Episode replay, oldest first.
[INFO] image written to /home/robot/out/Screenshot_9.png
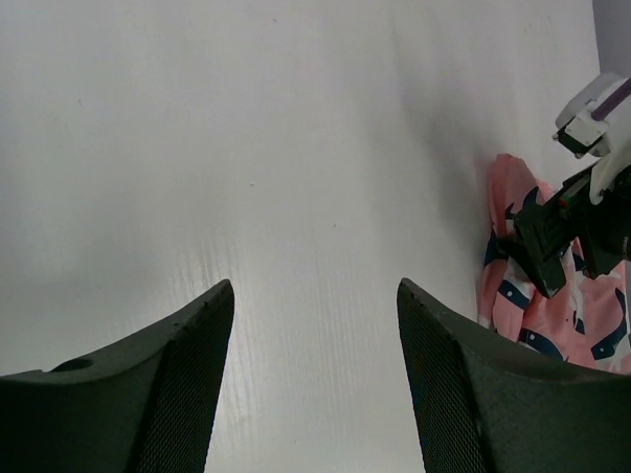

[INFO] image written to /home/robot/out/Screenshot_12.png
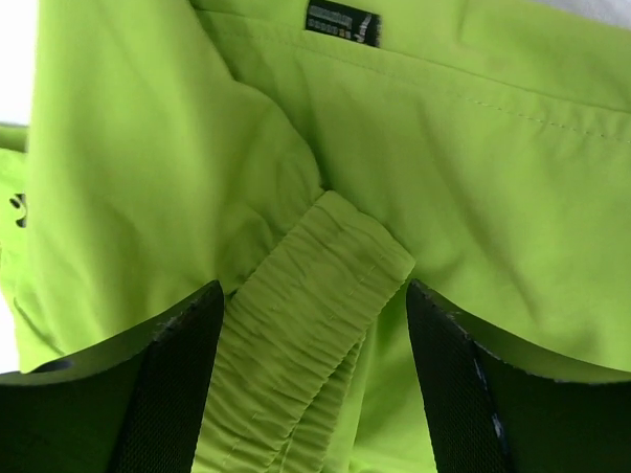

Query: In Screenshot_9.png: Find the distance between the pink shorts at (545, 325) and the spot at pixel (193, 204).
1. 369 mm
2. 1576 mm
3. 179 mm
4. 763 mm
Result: 1
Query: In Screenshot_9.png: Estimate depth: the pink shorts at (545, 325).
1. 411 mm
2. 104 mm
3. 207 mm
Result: 1
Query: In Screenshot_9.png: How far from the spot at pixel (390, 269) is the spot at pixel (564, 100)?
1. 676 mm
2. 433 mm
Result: 2
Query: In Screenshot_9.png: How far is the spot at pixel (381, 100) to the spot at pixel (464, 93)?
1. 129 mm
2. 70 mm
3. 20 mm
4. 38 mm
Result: 1
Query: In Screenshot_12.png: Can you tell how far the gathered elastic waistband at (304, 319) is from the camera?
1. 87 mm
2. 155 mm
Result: 2
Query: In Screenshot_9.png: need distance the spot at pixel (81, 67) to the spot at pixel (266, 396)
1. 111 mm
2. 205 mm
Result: 2
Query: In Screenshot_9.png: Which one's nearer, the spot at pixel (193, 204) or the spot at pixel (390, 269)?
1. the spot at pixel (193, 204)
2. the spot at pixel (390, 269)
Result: 1
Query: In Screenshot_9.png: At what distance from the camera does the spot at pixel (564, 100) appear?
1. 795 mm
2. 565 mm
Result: 2
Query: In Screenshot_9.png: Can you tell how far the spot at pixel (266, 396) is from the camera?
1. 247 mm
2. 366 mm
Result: 1
